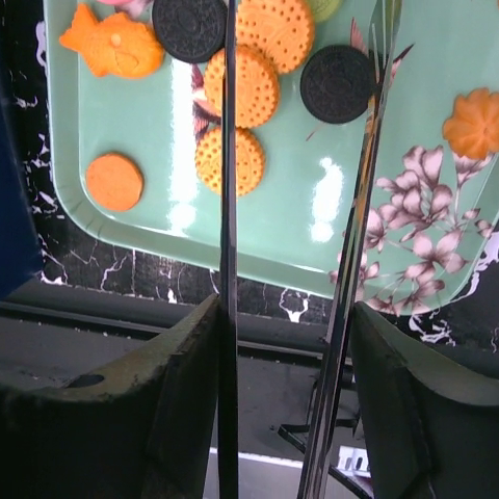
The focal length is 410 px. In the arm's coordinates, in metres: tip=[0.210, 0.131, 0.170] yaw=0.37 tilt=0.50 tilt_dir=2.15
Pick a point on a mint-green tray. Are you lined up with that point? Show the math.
Mint-green tray: at (471, 46)
Where the gripper would land: (313, 200)
Offset right in the image: about 0.094 m
Offset up in the image: about 0.098 m
Image right, in the arm's axes = (cos(yaw), sin(yaw)) = (cos(0.37), sin(0.37)) = (0.932, 0.362)
Image up, in the arm's axes = (-sin(yaw), cos(yaw)) = (-0.362, 0.932)
Move = offset right * image right + offset up * image up = 0.094 * (0.932, 0.362) + 0.098 * (-0.362, 0.932) = (0.052, 0.125) m
Goal = tip + move = (0.210, 0.131) + (0.052, 0.125) = (0.262, 0.256) m
Distance to move = sqrt(0.052^2 + 0.125^2) = 0.135 m
Lined up (within 0.02 m)? 0.135 >= 0.02, so no
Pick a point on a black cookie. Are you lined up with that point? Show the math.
Black cookie: at (337, 77)
Where the gripper would land: (313, 200)
Offset right in the image: about 0.015 m
Offset up in the image: about 0.081 m
Image right, in the arm's axes = (cos(yaw), sin(yaw)) = (cos(0.37), sin(0.37)) = (0.932, 0.362)
Image up, in the arm's axes = (-sin(yaw), cos(yaw)) = (-0.362, 0.932)
Move = offset right * image right + offset up * image up = 0.015 * (0.932, 0.362) + 0.081 * (-0.362, 0.932) = (-0.015, 0.081) m
Goal = tip + move = (0.210, 0.131) + (-0.015, 0.081) = (0.195, 0.212) m
Distance to move = sqrt((-0.015)^2 + 0.081^2) = 0.082 m
Lined up (within 0.02 m)? 0.082 >= 0.02, so no
